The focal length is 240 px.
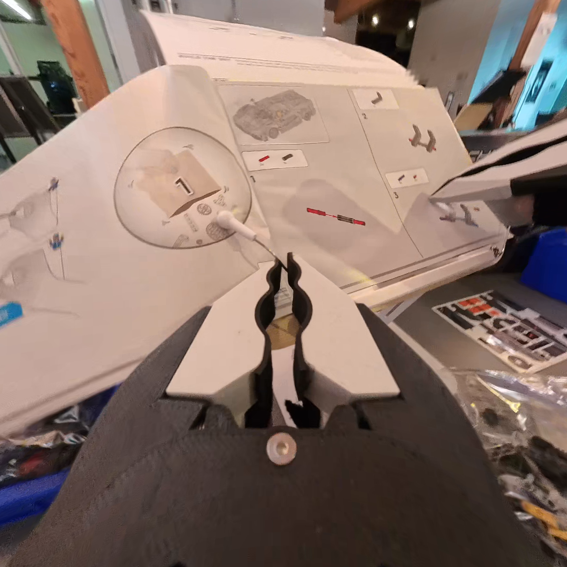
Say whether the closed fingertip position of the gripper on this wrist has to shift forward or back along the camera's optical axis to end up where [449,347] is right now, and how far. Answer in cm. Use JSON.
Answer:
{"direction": "forward", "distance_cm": 20.3}

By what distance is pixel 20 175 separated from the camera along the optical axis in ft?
0.541

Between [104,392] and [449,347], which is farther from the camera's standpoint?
[449,347]

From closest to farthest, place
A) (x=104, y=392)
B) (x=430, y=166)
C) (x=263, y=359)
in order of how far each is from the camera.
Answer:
(x=263, y=359), (x=104, y=392), (x=430, y=166)

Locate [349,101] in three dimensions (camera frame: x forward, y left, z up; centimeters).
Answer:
(23.0, -6.3, 17.6)

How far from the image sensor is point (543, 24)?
2775 millimetres

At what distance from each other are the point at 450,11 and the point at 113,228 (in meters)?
8.080

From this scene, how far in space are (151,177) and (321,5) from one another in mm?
5221

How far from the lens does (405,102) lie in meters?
0.256

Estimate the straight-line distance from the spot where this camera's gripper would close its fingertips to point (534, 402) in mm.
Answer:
337

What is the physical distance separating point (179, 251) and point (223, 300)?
7.3 cm

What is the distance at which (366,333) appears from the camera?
3.21 inches

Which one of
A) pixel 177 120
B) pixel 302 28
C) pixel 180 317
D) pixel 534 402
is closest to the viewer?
pixel 180 317

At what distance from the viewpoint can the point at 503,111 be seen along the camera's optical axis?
120.14 inches

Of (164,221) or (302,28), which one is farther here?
(302,28)

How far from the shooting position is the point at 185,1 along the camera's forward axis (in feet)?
9.803

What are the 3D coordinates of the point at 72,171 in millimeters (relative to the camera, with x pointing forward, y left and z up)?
(161, 142, 75)

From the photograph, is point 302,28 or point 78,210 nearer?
point 78,210

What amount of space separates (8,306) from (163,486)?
172mm

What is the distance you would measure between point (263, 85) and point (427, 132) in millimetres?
181

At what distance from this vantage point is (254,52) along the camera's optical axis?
0.232 metres

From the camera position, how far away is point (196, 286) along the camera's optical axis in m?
0.148

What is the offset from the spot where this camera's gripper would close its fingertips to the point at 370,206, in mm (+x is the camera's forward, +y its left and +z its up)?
(55, -76, 51)

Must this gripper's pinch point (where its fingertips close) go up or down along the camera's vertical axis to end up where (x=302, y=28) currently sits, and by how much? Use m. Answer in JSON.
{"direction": "up", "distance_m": 3.774}

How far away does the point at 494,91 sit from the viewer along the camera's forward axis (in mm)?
1837

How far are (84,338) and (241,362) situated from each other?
12.2 cm

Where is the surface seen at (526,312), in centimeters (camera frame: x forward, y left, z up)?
(41.2, -42.1, -5.1)
